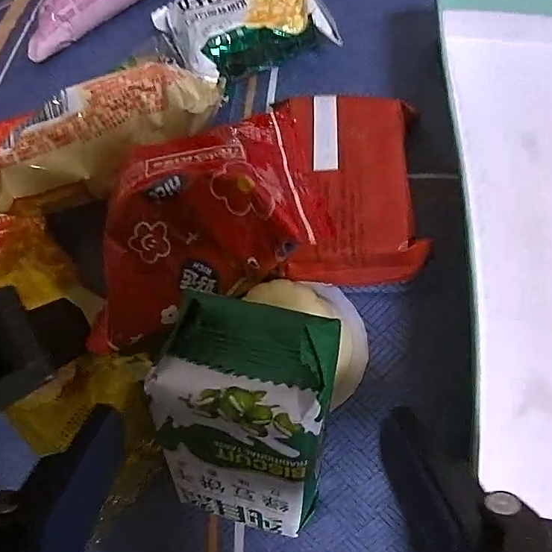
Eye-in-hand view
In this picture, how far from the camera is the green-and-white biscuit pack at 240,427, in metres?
Somewhere near 0.100m.
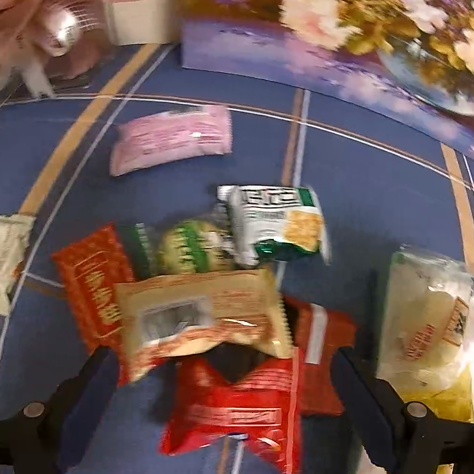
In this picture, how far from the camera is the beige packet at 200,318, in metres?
Somewhere near 0.148m.
